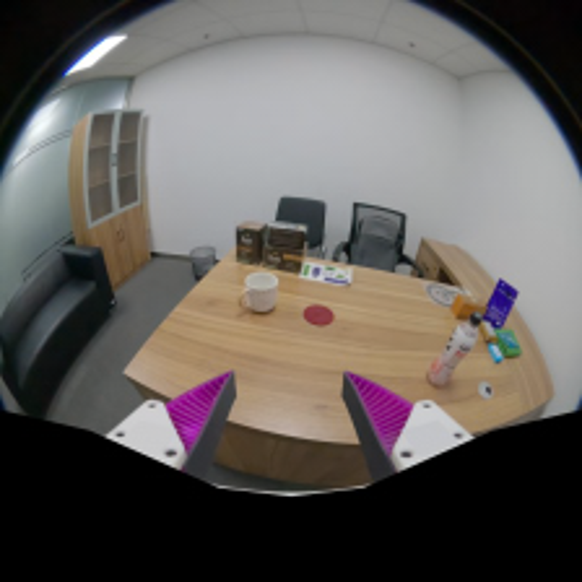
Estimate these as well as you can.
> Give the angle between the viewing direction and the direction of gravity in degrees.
57°
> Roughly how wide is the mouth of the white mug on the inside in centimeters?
9 cm
